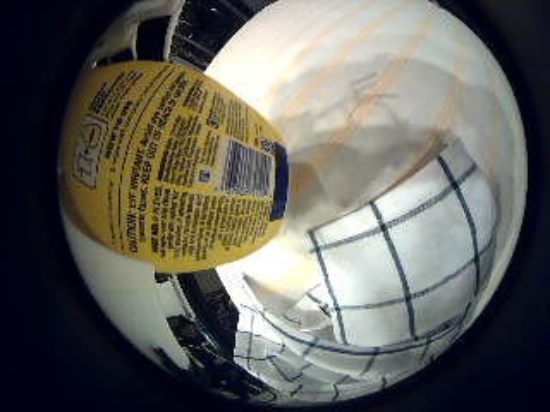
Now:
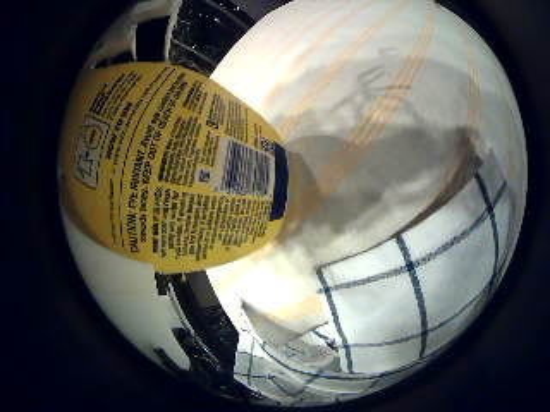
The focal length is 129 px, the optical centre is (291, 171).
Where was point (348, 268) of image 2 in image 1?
[334, 230]
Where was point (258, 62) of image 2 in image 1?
[261, 58]
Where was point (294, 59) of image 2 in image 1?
[295, 58]
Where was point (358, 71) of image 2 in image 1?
[348, 74]
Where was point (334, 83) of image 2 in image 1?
[328, 84]
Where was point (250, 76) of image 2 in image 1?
[253, 71]
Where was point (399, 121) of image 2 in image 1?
[377, 117]
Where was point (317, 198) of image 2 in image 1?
[310, 174]
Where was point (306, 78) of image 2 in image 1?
[305, 77]
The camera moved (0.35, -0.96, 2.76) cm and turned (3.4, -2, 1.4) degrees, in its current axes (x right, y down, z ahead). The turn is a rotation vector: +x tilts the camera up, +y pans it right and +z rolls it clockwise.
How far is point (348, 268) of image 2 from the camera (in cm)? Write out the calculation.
In image 1: (334, 230)
Lens distortion: too large to triangulate
Depth by eye ≈ 6.6 cm
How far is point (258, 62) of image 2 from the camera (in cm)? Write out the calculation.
In image 1: (261, 58)
Lens distortion: too large to triangulate
Depth by eye ≈ 21.4 cm
